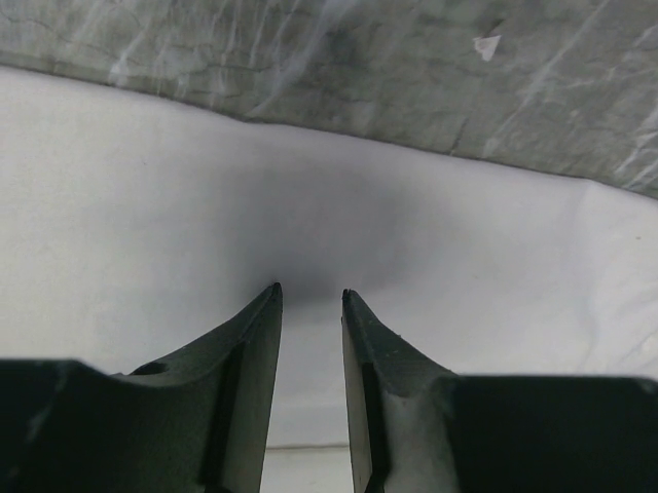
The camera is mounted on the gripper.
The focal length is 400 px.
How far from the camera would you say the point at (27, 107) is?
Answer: 10.1cm
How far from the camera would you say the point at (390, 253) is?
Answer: 16.0cm
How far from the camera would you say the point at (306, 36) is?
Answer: 11.2cm
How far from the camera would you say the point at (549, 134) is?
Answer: 15.5cm
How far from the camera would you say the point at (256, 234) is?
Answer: 14.0cm
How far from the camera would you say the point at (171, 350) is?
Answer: 15.4cm
